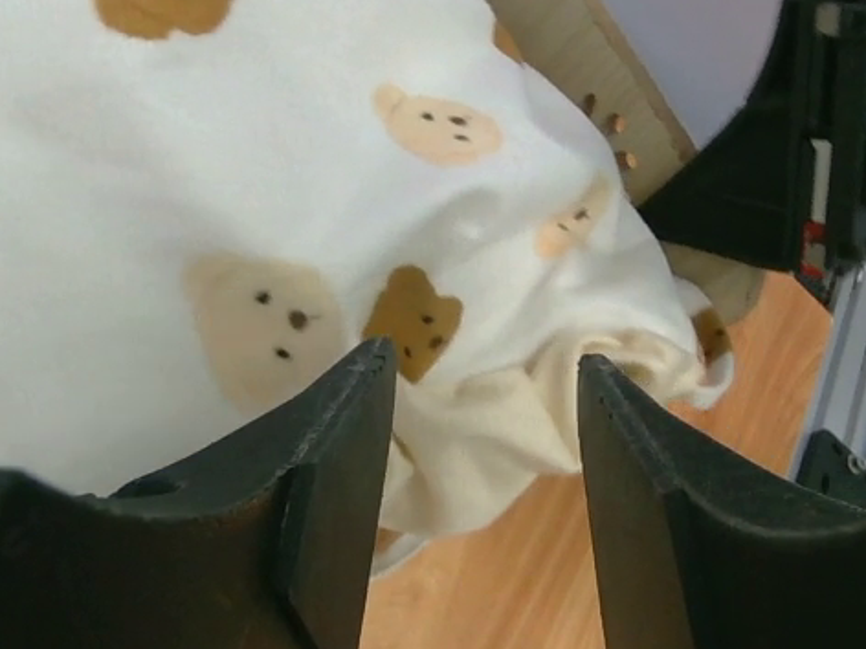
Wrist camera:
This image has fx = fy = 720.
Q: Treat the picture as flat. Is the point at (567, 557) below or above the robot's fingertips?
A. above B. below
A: B. below
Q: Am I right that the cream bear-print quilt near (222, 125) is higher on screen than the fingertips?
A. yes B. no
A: A. yes
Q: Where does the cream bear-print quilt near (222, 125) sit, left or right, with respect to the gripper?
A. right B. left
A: B. left
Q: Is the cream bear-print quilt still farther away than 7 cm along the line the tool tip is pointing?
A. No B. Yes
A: A. No
